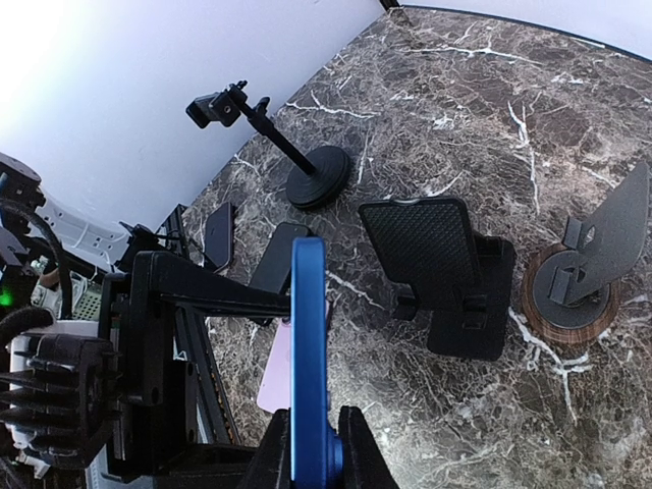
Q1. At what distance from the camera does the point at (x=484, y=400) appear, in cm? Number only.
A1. 25.4

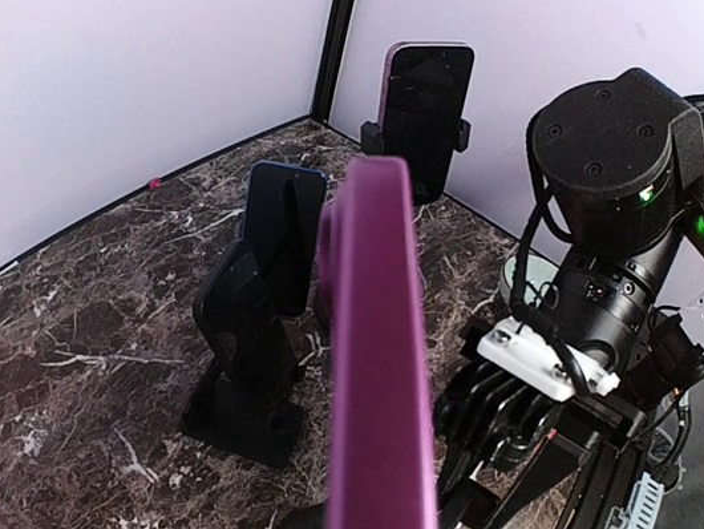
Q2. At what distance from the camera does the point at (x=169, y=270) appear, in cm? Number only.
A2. 54.6

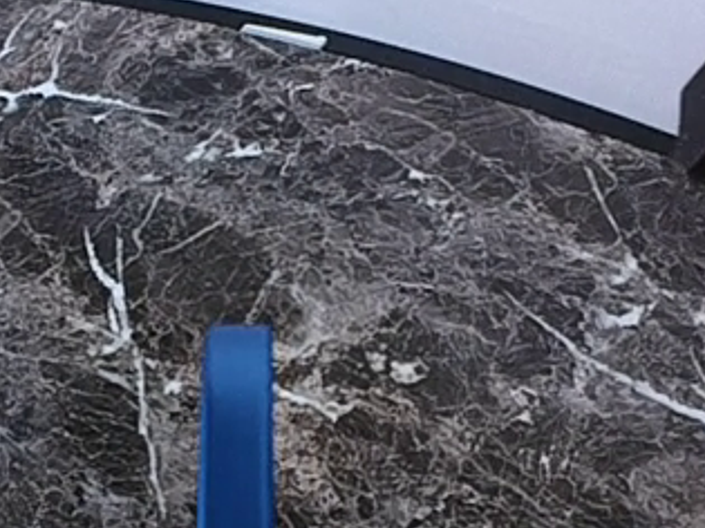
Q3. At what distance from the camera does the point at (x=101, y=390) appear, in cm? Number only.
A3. 35.4

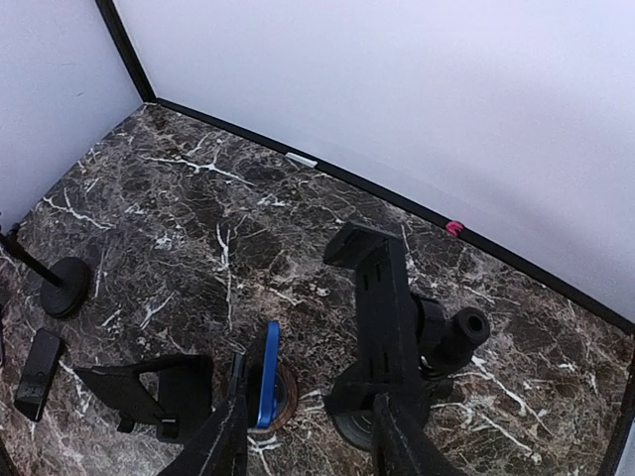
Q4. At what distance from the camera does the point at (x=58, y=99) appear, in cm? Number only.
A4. 58.6

